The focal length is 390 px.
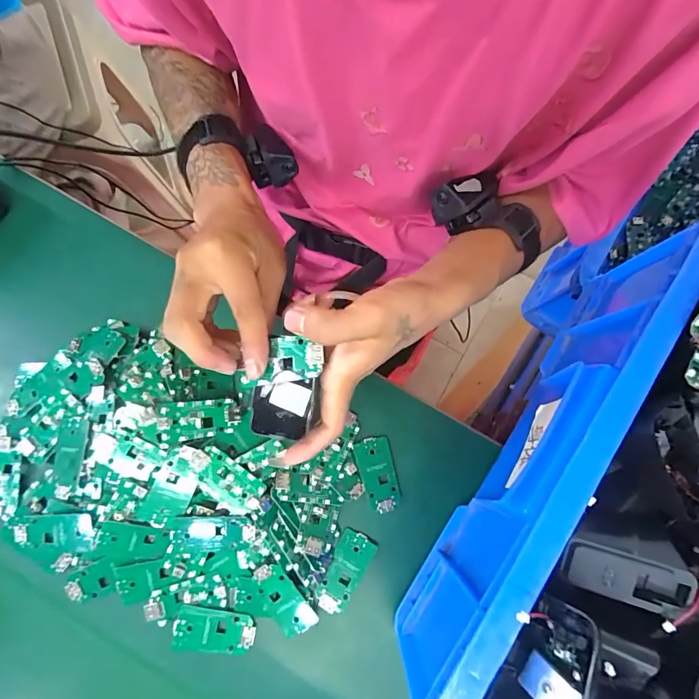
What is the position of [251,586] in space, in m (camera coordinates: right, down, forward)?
(-0.081, 0.197, 0.324)

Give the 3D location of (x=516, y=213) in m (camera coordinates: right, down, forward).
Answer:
(0.134, -0.109, 0.313)

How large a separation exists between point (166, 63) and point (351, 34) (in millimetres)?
217

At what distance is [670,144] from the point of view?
0.27 meters

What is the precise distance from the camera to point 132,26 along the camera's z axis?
0.34m

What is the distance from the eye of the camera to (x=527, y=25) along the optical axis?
196 millimetres

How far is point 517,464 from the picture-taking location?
0.32 m

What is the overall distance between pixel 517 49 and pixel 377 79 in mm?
83

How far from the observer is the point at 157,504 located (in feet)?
1.01

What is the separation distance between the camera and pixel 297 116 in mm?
322

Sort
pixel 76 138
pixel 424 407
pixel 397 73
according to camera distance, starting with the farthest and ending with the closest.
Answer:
pixel 76 138 → pixel 424 407 → pixel 397 73

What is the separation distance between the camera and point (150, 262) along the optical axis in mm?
533

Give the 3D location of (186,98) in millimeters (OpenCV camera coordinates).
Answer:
(-144, -222, 346)

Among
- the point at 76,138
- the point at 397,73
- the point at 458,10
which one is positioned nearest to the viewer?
the point at 458,10

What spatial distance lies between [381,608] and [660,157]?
0.41 m

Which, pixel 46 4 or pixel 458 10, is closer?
pixel 458 10

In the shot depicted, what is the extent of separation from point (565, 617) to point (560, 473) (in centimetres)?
7.8

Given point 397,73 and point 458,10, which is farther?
point 397,73

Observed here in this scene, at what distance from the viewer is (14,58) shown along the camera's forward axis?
23.30 inches

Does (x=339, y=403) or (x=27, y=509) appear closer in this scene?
(x=339, y=403)

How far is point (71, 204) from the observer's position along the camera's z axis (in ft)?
1.46

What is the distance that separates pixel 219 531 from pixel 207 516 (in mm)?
15
